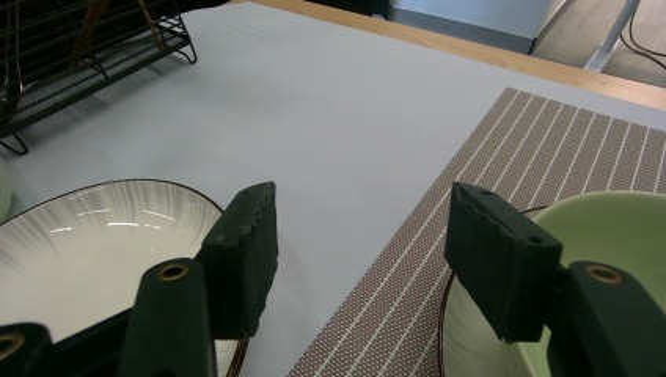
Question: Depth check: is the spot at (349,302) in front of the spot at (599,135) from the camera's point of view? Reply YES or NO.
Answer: YES.

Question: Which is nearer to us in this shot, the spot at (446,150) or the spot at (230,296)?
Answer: The spot at (230,296).

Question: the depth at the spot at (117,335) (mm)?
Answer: 64 millimeters.

